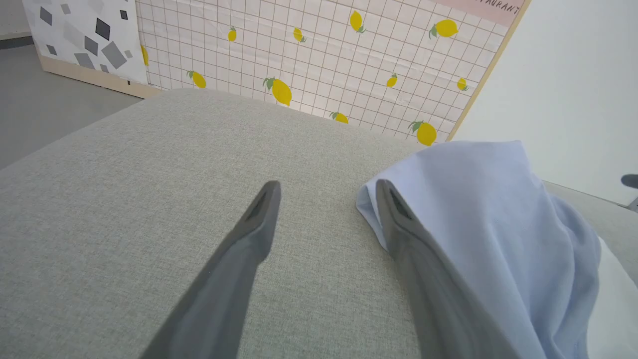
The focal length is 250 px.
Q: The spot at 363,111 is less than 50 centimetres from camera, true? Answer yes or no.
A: no
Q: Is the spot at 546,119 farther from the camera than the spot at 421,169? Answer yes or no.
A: yes
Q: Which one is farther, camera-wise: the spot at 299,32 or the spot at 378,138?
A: spot at 299,32
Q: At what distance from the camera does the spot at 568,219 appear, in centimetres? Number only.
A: 20.9
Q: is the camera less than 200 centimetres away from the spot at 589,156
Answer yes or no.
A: yes
